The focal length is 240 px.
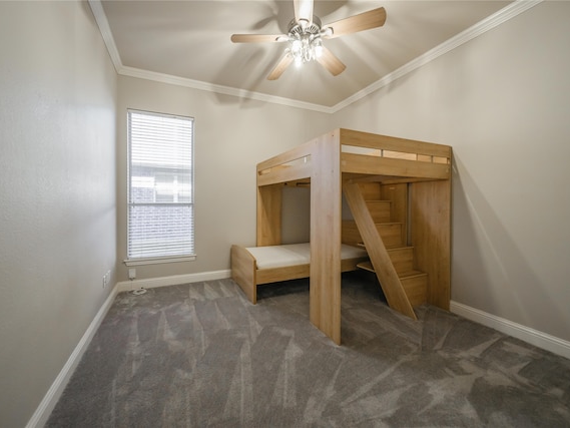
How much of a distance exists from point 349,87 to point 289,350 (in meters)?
3.30

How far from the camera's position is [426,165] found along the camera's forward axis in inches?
90.0

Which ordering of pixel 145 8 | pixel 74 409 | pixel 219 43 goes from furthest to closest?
pixel 219 43
pixel 145 8
pixel 74 409

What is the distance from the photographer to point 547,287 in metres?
1.88

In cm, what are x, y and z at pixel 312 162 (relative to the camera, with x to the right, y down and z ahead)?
(24, -45, 215)

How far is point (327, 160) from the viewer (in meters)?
1.95

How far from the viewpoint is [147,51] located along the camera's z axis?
2510 mm

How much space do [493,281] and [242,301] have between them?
235 centimetres

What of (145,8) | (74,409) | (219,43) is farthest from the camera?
(219,43)

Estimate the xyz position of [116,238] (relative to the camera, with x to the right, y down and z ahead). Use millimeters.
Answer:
(-1989, 285, 2773)

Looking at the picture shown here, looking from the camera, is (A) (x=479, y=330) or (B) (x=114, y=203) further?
(B) (x=114, y=203)

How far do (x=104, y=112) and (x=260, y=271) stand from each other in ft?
7.19

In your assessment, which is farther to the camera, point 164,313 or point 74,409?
point 164,313

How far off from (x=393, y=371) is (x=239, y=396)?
0.98m

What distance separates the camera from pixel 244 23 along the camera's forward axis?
2150 mm

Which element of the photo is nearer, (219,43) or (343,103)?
(219,43)

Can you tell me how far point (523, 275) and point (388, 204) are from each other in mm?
1407

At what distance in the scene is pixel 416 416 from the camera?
4.08 feet

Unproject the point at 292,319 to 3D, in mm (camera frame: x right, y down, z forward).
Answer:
(60, 982, 2247)

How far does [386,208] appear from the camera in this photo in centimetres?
310

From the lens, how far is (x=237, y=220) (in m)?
3.46

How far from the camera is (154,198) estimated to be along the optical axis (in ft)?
9.93

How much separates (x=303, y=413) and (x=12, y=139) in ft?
6.03
